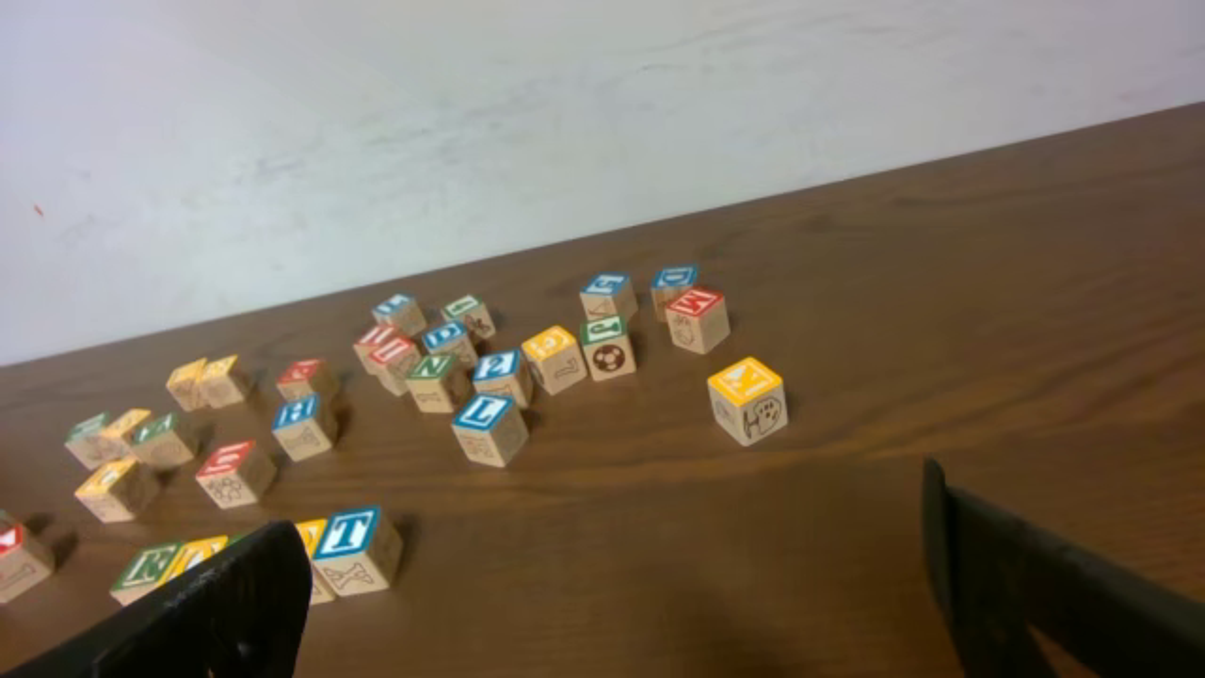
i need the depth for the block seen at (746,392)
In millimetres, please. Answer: 316
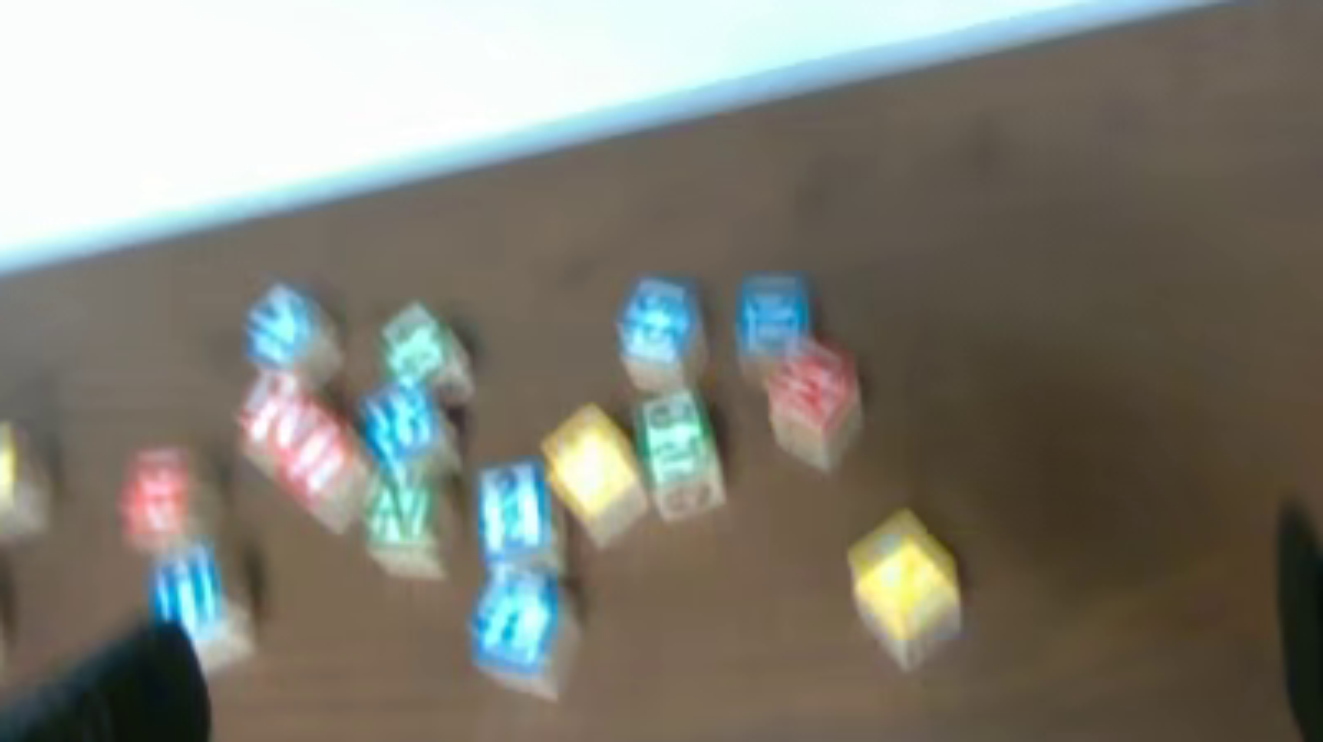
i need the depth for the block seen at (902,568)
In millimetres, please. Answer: 402
